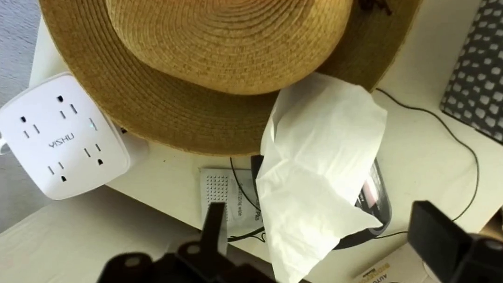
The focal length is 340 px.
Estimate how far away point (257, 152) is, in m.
0.25
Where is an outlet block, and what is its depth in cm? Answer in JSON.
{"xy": [64, 136], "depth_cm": 30.6}
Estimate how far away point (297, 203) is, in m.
0.25
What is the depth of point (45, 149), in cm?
31.3
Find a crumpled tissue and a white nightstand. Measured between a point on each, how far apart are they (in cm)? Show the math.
Crumpled tissue: at (319, 163), depth ≈ 23.0 cm
White nightstand: at (418, 161), depth ≈ 30.9 cm
Gap in the image plane ≈ 10.3 cm
Depth gap = 30.9 − 23.0 = 7.9 cm
Distance = √(gap in the image plane² + depth gap²) = √(10.3² + 7.9²) = 13.0 cm
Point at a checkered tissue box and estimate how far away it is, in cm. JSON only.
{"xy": [501, 79], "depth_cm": 20.9}
